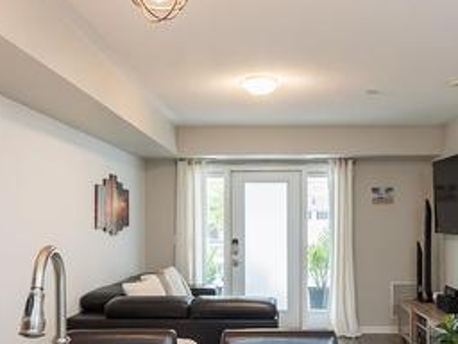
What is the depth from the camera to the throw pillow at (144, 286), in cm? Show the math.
Edges: (121, 286), (164, 286)
Actual size parallel to the image plane ≈ 37.5 cm
Apparent size = 164 − 121 = 43 px
Focal length ≈ 550 px
Distance from the camera = focal length × actual size ÷ apparent size = 550 × 37.5 ÷ 43 = 479.7 cm
